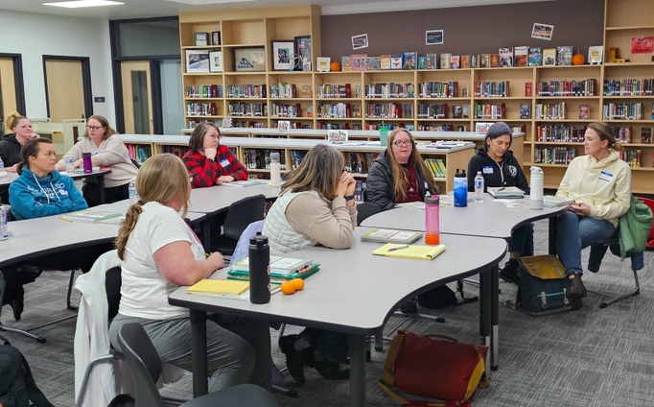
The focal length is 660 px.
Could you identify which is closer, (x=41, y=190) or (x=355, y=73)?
(x=41, y=190)

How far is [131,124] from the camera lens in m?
12.8

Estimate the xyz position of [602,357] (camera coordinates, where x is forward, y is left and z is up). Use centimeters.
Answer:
(338, -142, -79)

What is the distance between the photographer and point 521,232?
14.8 ft

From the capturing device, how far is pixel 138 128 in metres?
12.8

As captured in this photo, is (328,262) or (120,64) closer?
(328,262)

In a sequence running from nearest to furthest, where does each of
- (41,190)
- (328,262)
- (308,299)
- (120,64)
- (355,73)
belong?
(308,299)
(328,262)
(41,190)
(355,73)
(120,64)

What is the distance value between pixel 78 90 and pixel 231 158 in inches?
322

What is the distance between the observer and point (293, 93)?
10.8 meters

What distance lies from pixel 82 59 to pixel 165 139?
6106mm

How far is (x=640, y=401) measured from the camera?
288 cm

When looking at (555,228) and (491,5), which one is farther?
(491,5)

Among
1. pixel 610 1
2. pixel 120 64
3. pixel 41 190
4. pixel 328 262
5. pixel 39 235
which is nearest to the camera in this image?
pixel 328 262

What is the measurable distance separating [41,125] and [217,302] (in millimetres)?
9998

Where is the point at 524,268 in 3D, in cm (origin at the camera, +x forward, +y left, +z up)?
(403, -121, -40)

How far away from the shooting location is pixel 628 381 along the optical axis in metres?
3.08

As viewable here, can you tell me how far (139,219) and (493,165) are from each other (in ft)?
9.61

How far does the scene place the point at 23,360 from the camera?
8.37 ft

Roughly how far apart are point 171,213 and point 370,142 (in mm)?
4124

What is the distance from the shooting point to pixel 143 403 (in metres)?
1.87

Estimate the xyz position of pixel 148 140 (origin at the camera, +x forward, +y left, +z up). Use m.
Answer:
(7.25, 1.98, 0.69)

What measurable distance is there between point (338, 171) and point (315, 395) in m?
1.04

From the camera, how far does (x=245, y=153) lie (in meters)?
7.00
